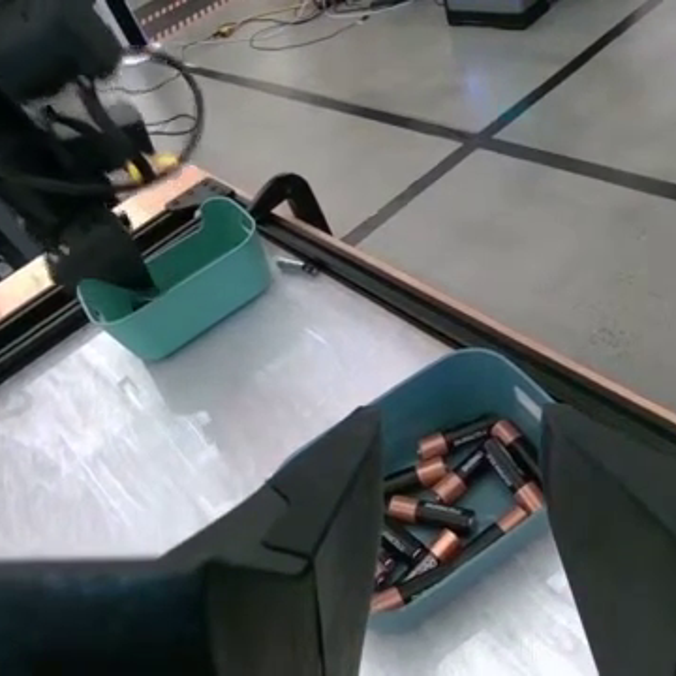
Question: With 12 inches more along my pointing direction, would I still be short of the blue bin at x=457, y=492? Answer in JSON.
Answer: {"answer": false}

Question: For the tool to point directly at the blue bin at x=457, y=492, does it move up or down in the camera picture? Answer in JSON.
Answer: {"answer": "down"}

